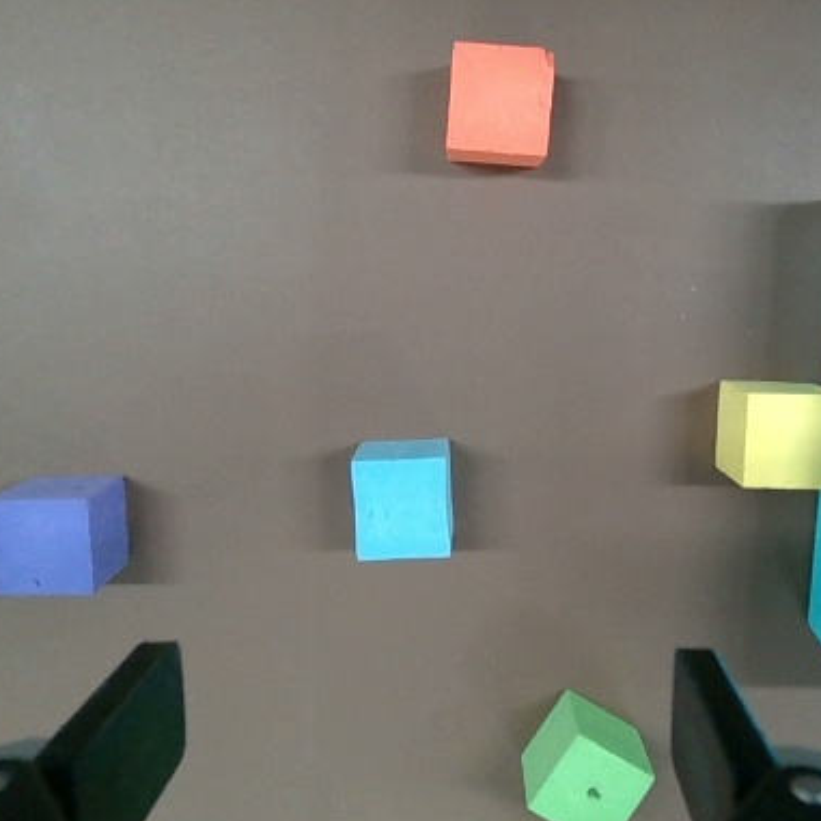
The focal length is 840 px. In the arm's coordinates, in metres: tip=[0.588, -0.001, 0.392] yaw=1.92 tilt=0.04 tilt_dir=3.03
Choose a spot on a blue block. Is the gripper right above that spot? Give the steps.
Blue block: at (57, 531)
Going straight down, the gripper lands at: (457, 407)
Gap right in the image ≈ -0.242 m
Gap up in the image ≈ -0.064 m
Image right, in the arm's axes = (cos(yaw), sin(yaw)) = (cos(1.92), sin(1.92)) = (-0.342, 0.940)
Image up, in the arm's axes = (-sin(yaw), cos(yaw)) = (-0.940, -0.342)
Move = gap right × image right + gap up × image up = -0.242 × (-0.342, 0.940) + (-0.064) × (-0.940, -0.342) = (0.143, -0.206) m
Target = tip + move = (0.588, -0.001) + (0.143, -0.206) = (0.731, -0.207) m
Length of the move = √(0.143² + (-0.206)²) = 0.251 m
Lined up (within 0.02 m)? 0.251 ≥ 0.02, so no
